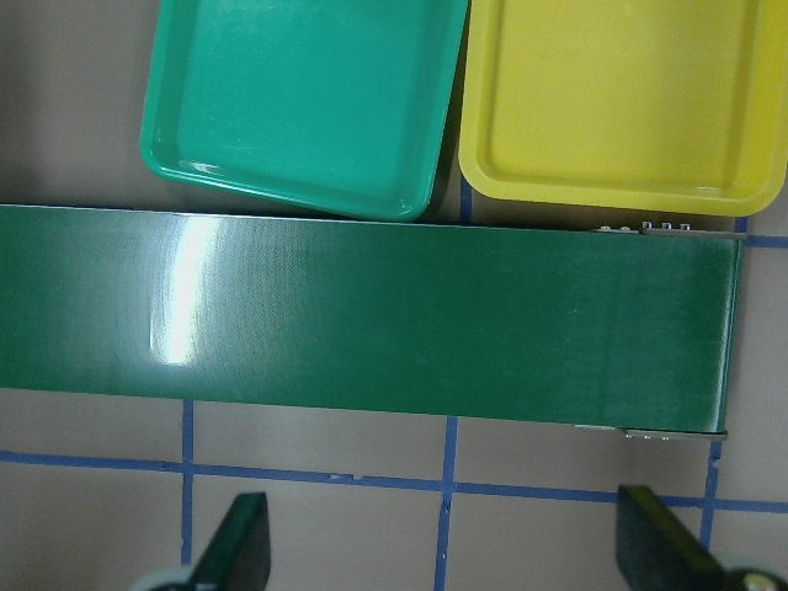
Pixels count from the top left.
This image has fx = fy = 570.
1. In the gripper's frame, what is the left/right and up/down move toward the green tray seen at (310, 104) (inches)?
left: 3.5 / up: 7.3
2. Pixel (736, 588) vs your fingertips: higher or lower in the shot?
lower
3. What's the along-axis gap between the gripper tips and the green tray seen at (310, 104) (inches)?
14.3
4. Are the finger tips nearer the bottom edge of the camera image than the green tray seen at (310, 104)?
yes
